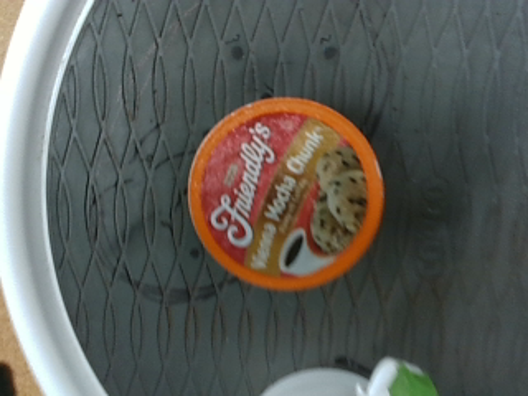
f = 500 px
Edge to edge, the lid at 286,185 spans 0.050 meters.
